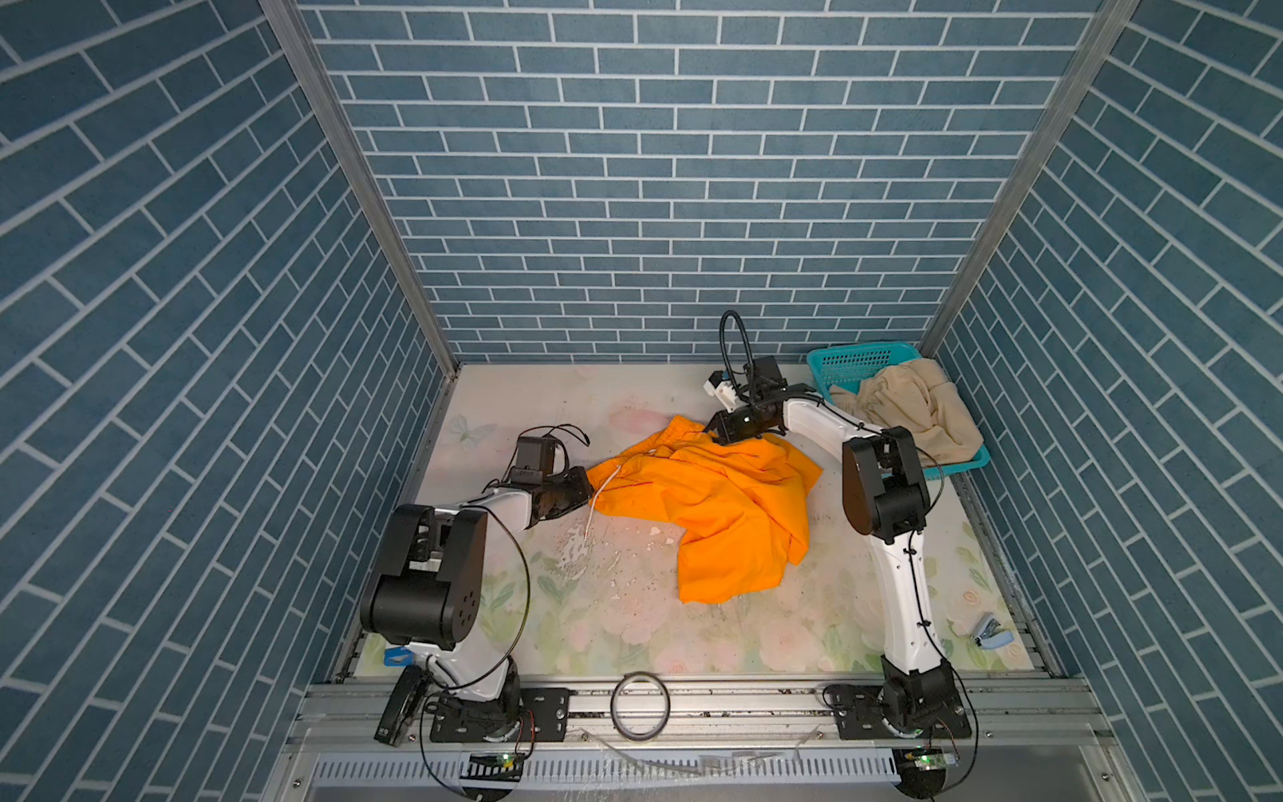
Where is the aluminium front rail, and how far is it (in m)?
(699, 743), 0.734 m
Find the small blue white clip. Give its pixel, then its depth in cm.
(991, 636), 80.9 cm
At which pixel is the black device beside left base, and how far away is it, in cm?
(391, 727), 71.3 cm
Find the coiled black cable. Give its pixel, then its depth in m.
(621, 728), 0.733 m
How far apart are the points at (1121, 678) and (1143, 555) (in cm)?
19.4
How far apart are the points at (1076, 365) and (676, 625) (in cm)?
78.4
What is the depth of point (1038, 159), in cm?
87.2
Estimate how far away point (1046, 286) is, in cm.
86.6
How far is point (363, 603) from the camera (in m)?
0.47
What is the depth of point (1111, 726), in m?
0.74
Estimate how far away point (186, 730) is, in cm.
57.8
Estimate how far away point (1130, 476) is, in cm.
70.2
